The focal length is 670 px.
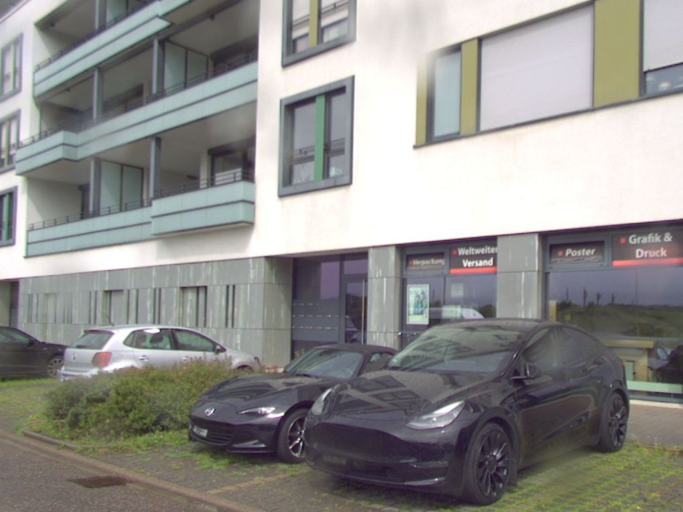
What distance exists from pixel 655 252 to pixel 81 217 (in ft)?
92.5

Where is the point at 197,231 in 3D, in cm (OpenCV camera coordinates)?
(-445, -71, 2115)

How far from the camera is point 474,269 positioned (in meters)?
13.9

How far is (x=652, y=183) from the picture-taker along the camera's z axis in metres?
11.2

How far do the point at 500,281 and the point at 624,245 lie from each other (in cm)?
297

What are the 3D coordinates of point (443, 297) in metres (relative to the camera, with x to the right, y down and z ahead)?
(2.69, 1.07, 17.26)

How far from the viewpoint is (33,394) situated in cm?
1407

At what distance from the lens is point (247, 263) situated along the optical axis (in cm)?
1924

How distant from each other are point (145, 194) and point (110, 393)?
67.3 ft

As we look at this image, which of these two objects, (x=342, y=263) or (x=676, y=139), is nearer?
(x=676, y=139)

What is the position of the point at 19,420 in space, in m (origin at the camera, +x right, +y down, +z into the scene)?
(-4.92, 2.46, 10.42)

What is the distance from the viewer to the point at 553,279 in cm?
1283

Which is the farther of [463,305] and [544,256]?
[463,305]

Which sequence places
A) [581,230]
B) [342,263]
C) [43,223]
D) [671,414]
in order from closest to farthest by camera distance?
[671,414], [581,230], [342,263], [43,223]

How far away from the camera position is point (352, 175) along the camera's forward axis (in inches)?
645

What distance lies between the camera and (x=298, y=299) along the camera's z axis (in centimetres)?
1920

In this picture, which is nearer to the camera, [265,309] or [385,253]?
[385,253]

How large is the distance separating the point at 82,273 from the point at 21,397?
14.0m

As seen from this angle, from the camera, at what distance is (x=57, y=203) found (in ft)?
106

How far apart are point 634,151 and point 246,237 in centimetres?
1114

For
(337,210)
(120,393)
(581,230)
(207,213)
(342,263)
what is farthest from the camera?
(207,213)

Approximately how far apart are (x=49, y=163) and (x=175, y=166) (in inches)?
207

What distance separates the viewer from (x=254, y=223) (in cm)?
1912
